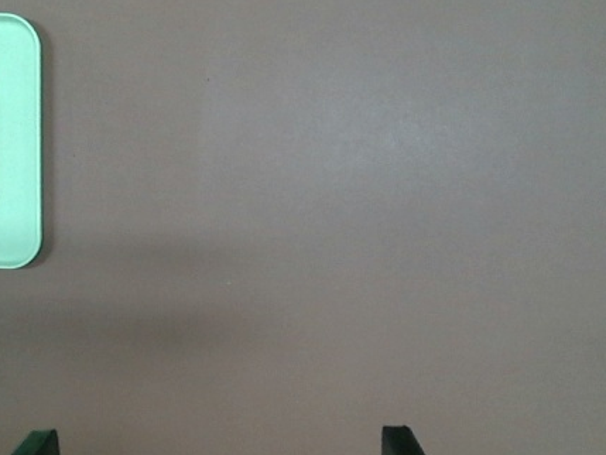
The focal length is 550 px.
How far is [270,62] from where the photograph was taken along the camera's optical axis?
0.567 meters

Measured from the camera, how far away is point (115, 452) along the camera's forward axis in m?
0.592

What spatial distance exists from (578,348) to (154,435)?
1.553 feet

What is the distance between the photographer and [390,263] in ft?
1.943

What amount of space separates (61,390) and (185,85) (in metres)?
0.361

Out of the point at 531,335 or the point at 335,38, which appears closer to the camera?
the point at 335,38

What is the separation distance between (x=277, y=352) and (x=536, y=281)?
28.7 cm

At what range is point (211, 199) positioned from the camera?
0.575 meters

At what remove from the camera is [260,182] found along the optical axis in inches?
22.71

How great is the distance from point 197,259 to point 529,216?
35.4cm

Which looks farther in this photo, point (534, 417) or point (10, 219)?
point (534, 417)

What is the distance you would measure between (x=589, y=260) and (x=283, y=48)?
1.292ft

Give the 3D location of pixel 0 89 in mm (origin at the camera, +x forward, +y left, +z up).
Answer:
(550, 318, 145)

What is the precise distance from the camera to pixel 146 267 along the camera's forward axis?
577mm

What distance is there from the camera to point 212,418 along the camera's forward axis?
595mm

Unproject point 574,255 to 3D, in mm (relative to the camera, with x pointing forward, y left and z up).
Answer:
(602, -287, -29)

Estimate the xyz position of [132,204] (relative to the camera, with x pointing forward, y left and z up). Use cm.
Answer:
(57.1, 18.3, 2.5)

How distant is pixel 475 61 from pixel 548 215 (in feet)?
0.587

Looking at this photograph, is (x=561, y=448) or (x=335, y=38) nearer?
(x=335, y=38)

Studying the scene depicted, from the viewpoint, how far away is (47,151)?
561 millimetres

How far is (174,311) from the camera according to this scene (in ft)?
1.912
